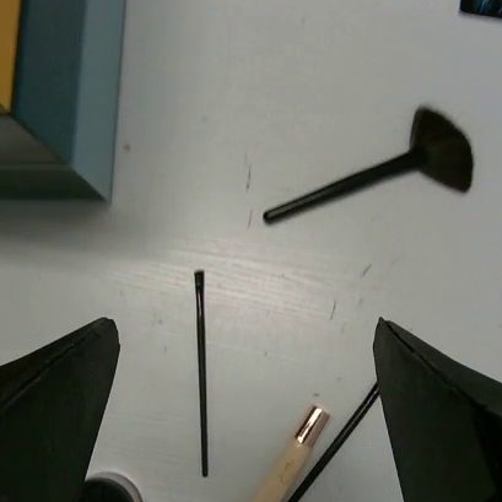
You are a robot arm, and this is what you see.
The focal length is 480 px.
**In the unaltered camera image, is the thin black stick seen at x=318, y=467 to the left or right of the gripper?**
Right

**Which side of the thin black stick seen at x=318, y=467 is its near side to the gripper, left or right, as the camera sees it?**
Left

